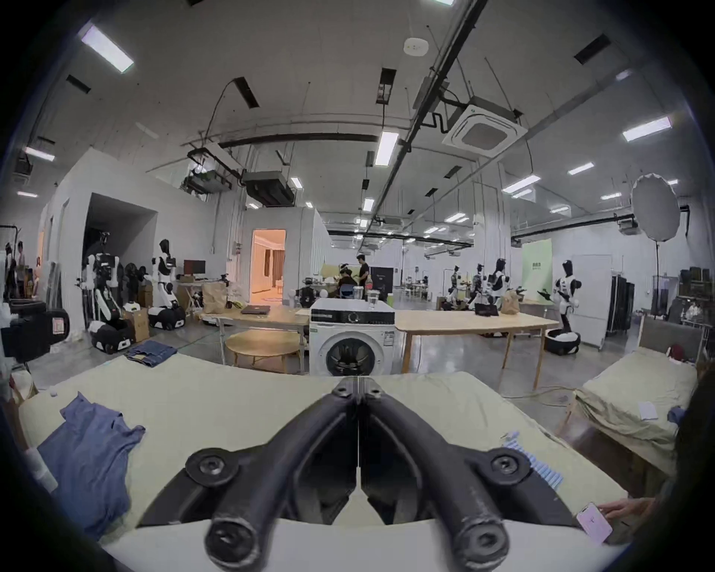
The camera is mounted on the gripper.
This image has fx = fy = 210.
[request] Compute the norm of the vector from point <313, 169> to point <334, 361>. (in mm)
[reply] About 7813mm apart.
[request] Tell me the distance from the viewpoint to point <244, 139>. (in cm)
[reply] Approximately 310.5cm.
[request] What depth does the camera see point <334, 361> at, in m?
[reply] Roughly 1.440m from the viewpoint.
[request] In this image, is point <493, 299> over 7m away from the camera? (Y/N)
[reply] N
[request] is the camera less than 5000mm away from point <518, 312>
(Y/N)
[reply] Y
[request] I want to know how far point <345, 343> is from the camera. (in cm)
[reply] 142.2cm.
